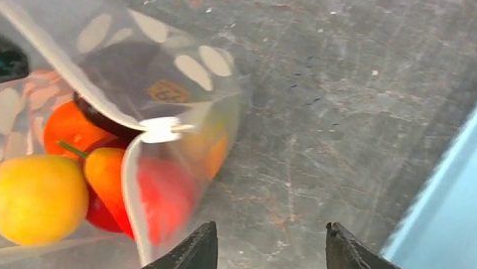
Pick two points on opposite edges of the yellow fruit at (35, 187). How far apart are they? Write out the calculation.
True span ≈ 5.8 cm
Opposite edges: (32, 156), (41, 244)
Span in pixels = √((41 - 32)² + (244 - 156)²) = 88 px
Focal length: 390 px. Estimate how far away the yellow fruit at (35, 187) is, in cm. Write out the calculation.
Depth = focal length · true span / span in pixels = 390 · 5.8 / 88 = 25.7 cm
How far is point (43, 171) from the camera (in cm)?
24.8
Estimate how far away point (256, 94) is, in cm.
39.6
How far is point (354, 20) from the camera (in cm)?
40.1
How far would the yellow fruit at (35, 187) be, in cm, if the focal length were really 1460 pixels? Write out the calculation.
Depth = focal length · true span / span in pixels = 1460 · 5.8 / 88 = 96.2 cm
